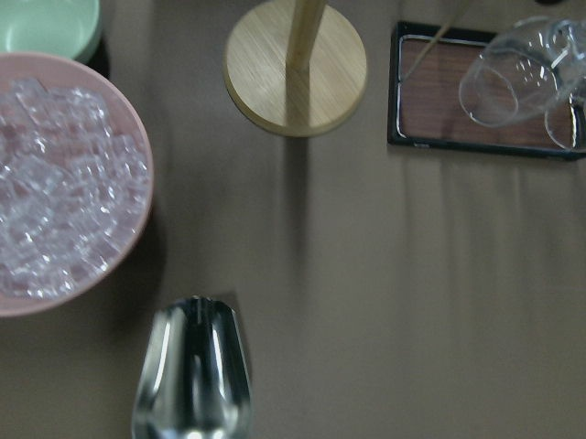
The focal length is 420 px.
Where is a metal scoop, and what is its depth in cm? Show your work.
Location: (194, 389)
Edges: (143, 368), (245, 368)
Size in the image = 245 − 143 = 102 px
Real size ≈ 8.8 cm
Depth = focal length × real size ÷ size in the image = 420 × 8.8 ÷ 102 = 36.2 cm
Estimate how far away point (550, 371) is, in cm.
42.5
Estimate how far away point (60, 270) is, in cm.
32.7
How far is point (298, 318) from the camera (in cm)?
40.8
